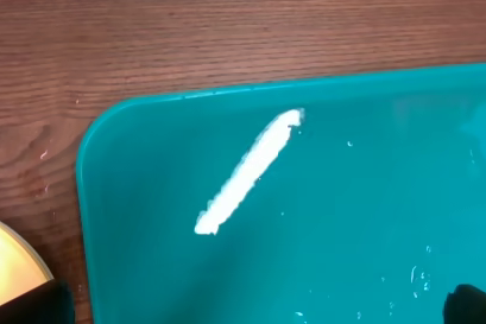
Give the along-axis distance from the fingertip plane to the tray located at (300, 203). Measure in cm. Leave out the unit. 17.6
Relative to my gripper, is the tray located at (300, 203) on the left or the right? right
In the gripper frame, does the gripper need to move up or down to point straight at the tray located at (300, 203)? down
